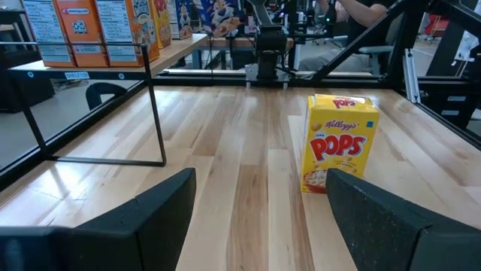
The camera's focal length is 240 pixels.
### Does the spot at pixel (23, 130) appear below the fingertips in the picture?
No.

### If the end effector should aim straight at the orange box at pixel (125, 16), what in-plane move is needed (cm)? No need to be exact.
For a straight-on approach to the orange box at pixel (125, 16), shift the end effector 15 centimetres left and 9 centimetres up.

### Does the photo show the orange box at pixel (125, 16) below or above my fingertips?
The orange box at pixel (125, 16) appears above the fingertips in the photo.

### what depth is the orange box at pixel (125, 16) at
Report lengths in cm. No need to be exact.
The distance between the lens and the orange box at pixel (125, 16) is 29 centimetres.

